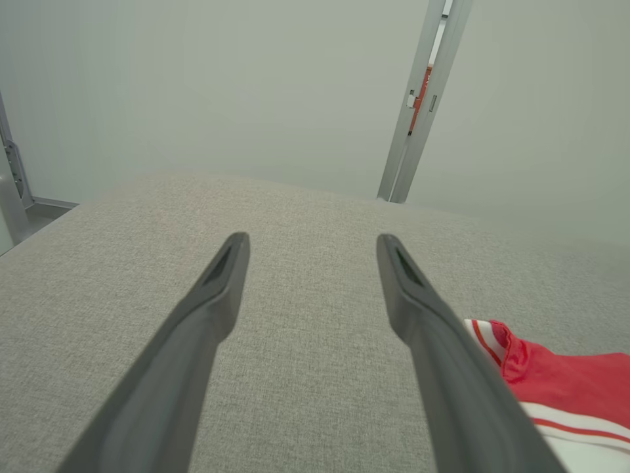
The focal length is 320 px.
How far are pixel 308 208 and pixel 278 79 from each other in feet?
1.38

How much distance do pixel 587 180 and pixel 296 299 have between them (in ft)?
2.83

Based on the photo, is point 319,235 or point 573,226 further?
point 573,226

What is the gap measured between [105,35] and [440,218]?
0.79 metres

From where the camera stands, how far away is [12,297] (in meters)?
0.24

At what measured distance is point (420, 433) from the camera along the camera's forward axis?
0.680 ft

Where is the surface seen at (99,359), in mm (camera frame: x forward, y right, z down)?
(211, -146, 83)

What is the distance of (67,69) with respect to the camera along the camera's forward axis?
69.9 cm

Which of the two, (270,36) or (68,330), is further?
(270,36)

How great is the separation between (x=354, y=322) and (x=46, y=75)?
0.92 meters

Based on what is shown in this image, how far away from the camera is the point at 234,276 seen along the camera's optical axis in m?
0.09

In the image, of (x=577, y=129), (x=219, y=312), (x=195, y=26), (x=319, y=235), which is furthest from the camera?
(x=577, y=129)

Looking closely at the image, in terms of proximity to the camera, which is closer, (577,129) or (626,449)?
(626,449)

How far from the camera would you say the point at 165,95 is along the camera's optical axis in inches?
28.61

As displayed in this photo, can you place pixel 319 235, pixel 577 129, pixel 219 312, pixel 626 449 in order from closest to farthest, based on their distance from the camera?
pixel 219 312, pixel 626 449, pixel 319 235, pixel 577 129

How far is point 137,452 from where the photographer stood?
0.167 feet

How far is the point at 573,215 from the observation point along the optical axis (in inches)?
32.67

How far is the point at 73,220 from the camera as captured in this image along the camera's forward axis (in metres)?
0.35

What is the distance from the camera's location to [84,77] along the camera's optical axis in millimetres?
709

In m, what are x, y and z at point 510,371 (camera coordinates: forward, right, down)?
(0.215, 0.128, 0.089)

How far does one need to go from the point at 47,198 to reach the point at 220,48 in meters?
0.68

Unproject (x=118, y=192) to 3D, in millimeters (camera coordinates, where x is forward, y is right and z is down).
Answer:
(420, -267, -60)

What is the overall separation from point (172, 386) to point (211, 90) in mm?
780
